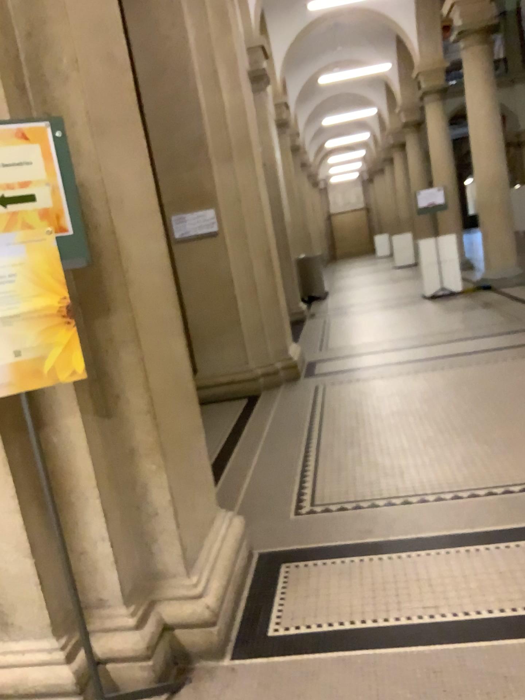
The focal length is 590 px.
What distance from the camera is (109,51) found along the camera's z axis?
207 centimetres

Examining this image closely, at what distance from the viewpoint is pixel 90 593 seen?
200 cm

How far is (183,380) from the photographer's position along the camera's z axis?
2377mm

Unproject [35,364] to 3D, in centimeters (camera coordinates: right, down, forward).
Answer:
(-62, 4, 160)

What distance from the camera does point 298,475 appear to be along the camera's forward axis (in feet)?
11.6

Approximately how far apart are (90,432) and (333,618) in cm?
111

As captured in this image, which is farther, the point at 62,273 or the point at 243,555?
the point at 243,555

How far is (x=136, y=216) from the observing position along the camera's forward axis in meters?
2.12

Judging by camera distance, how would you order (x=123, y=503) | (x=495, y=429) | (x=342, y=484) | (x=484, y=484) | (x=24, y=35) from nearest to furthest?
(x=24, y=35) < (x=123, y=503) < (x=484, y=484) < (x=342, y=484) < (x=495, y=429)

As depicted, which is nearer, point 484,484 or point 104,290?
point 104,290

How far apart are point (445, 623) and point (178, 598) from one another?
93 centimetres

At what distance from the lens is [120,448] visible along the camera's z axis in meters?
2.07

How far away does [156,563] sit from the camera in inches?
84.1

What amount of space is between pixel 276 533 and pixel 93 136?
1953mm

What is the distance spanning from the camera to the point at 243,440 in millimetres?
4348

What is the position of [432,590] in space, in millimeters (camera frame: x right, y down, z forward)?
(635, 914, 2219)

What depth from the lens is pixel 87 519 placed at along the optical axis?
1.96 m

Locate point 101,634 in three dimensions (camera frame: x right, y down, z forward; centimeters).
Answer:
(-54, 96, 197)

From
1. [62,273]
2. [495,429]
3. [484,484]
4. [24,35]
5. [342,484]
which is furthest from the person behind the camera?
[495,429]

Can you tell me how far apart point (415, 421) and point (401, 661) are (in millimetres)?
2348

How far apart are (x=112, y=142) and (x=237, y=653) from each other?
6.00ft

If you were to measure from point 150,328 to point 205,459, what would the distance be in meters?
0.78

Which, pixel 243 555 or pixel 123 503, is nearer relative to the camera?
pixel 123 503
